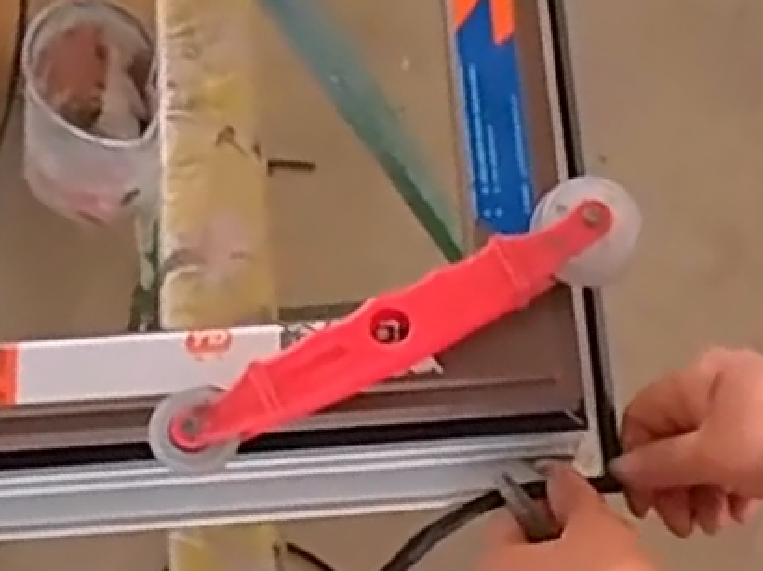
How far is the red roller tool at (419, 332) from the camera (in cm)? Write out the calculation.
Edges: (160, 462), (635, 200)
Actual size across the view ≈ 20.2 cm
Size in the image = √((635 - 160)² + (462 - 200)²) = 542 px
Focal length ≈ 1170 px
Depth = focal length × actual size / size in the image = 1170 × 20.2 / 542 = 43.6 cm
